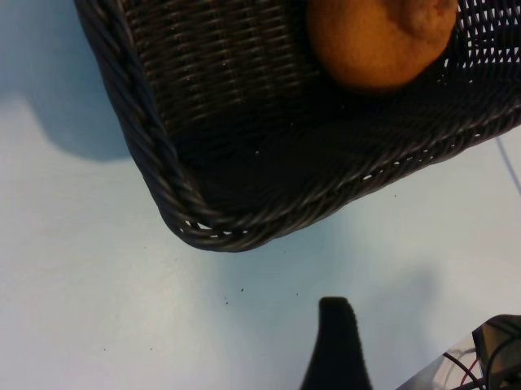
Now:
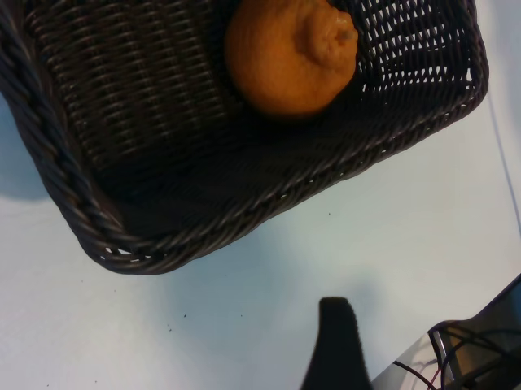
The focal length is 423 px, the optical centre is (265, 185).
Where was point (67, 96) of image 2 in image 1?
[142, 54]
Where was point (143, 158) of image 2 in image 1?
[214, 125]
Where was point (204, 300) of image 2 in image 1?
[262, 276]
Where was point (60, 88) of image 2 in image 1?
[136, 44]
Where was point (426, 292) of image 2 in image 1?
[481, 285]
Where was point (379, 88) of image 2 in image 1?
[464, 65]
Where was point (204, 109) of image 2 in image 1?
[279, 76]
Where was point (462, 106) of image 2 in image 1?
out of view
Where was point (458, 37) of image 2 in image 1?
out of view
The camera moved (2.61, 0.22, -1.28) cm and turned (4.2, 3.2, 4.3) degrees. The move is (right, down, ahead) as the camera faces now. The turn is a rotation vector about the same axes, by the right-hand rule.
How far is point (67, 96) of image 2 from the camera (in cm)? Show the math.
Match in image 1: (142, 54)
Lens distortion: small
Without the rotation = (142, 54) rotated by (-4.2, -3.2, -4.3) degrees = (110, 96)
Parallax in x = 110 − 67 = 43 px
Pixels from centre = 110 − 265 = -155 px
Depth = (focal length × move right − pixels from centre × move ahead) / parallax = (423 × 2.61 − (-155) × (-1.28)) / 43 = (1104.03 − 198.4) / 43 = 905.63 / 43 = 21.1 cm
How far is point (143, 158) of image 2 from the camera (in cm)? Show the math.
Match in image 1: (214, 125)
Lens distortion: small
Without the rotation = (214, 125) rotated by (-4.2, -3.2, -4.3) degrees = (187, 161)
Parallax in x = 187 − 143 = 44 px
Pixels from centre = 187 − 265 = -78 px
Depth = (focal length × move right − pixels from centre × move ahead) / parallax = (423 × 2.61 − (-78) × (-1.28)) / 44 = (1104.03 − 99.84) / 44 = 1004.19 / 44 = 22.8 cm
